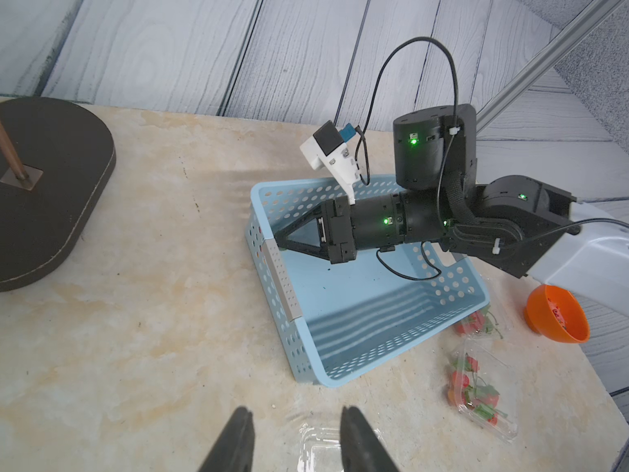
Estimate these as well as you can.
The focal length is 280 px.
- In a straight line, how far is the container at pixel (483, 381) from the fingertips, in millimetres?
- 439 mm
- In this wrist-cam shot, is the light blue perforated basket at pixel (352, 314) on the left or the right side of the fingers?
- right
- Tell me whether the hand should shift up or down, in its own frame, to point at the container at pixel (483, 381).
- down
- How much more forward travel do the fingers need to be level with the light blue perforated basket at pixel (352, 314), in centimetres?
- 23.3 cm
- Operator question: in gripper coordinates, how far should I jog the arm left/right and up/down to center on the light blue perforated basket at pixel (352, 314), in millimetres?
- right by 90 mm, down by 146 mm
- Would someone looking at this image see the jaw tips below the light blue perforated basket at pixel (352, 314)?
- yes
